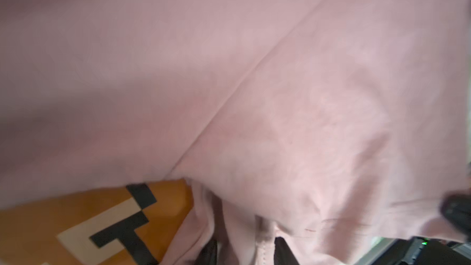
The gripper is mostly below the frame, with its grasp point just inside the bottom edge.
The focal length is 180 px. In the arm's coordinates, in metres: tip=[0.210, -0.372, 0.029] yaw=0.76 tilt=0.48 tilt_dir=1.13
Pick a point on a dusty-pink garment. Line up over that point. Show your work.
Dusty-pink garment: at (296, 101)
Going straight down, the gripper lands at: (245, 251)
Offset right in the picture ≈ 0.022 m
Offset up in the picture ≈ 0.072 m
Picture right, in the arm's axes = (cos(yaw), sin(yaw)) = (cos(0.76), sin(0.76)) = (0.725, 0.689)
Picture up, in the arm's axes = (-sin(yaw), cos(yaw)) = (-0.689, 0.725)
Move = offset right × picture right + offset up × picture up = 0.022 × (0.725, 0.689) + 0.072 × (-0.689, 0.725) = (-0.034, 0.067) m
Target = tip + move = (0.210, -0.372) + (-0.034, 0.067) = (0.176, -0.305) m
Distance to move = √((-0.034)² + 0.067²) = 0.075 m
Lined up before moving (within 0.02 m)? 0.075 ≥ 0.02, so no
